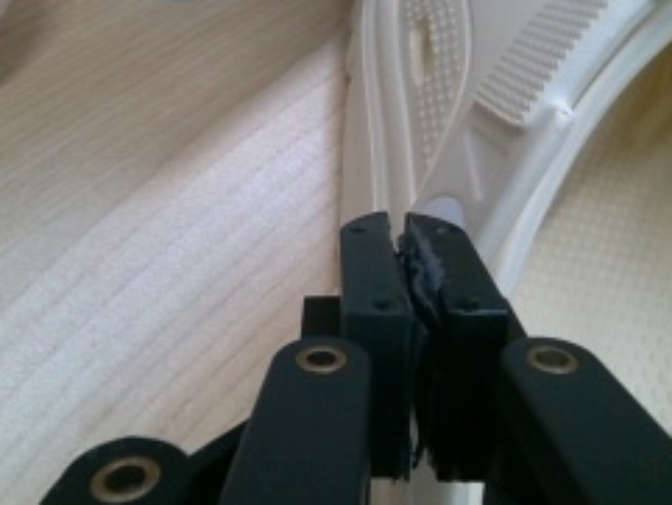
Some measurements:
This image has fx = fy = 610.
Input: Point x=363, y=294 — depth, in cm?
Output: 8.3 cm
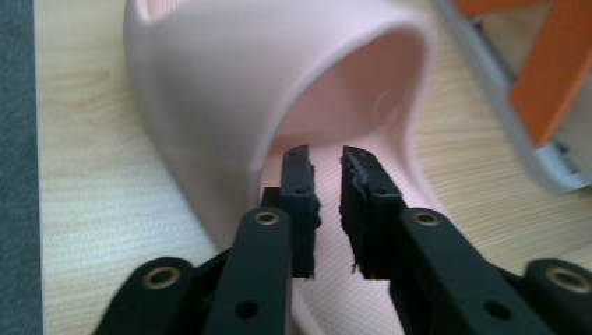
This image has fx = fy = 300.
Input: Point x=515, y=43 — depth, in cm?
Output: 19.9 cm
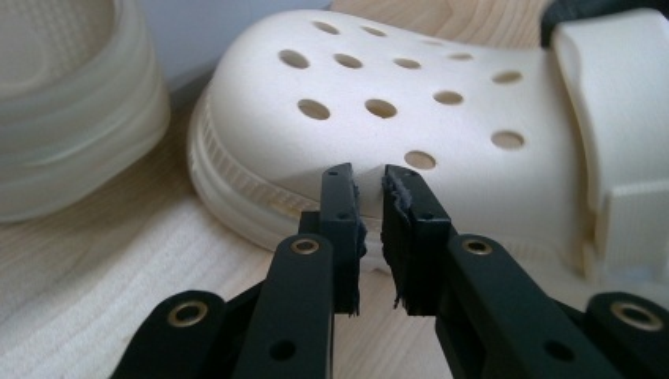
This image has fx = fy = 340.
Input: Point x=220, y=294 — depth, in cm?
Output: 13.3 cm
